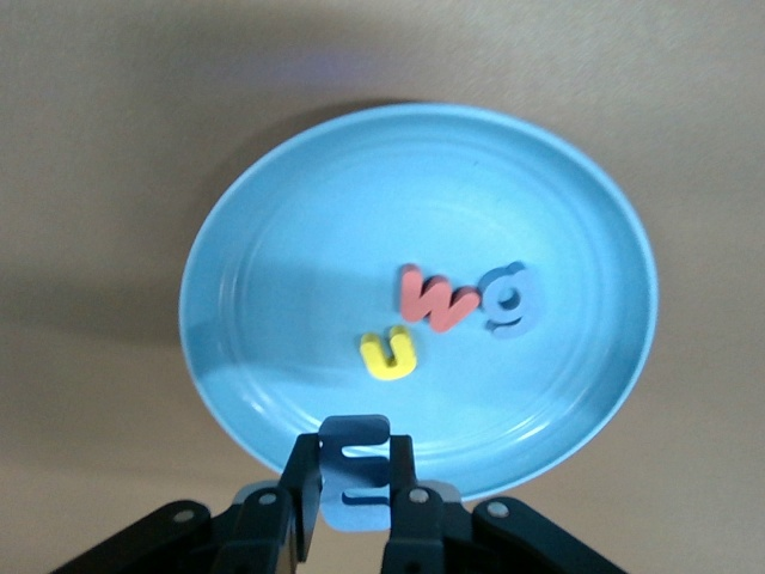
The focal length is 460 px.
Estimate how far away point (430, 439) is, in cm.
23.9
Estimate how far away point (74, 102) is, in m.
0.171
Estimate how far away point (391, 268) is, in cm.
19.7
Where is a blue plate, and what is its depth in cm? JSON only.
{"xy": [263, 239], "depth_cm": 18.7}
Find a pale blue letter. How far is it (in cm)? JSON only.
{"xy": [355, 471], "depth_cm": 14.1}
